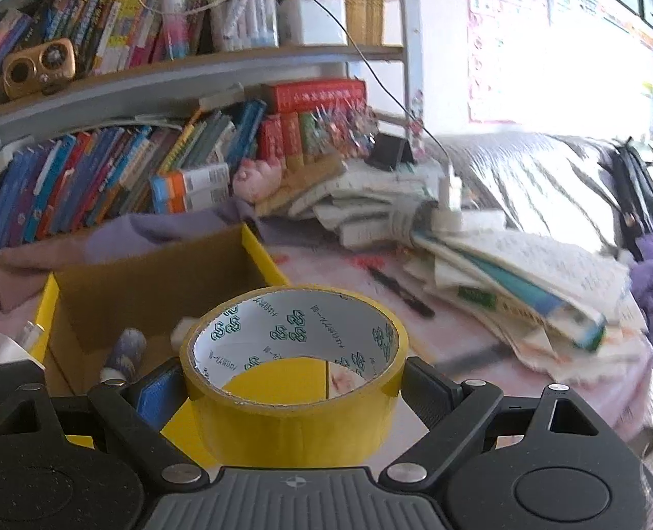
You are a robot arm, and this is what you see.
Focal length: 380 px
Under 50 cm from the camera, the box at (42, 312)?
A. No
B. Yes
B. Yes
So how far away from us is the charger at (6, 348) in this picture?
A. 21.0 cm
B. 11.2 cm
B. 11.2 cm
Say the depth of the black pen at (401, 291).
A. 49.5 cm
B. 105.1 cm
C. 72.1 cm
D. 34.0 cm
A. 49.5 cm
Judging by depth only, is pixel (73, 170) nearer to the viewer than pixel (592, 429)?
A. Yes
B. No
B. No
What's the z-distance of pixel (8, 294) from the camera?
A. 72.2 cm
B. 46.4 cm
B. 46.4 cm
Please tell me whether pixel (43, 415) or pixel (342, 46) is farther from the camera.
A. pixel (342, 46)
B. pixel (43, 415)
A. pixel (342, 46)
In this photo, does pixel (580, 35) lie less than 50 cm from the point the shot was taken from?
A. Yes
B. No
B. No
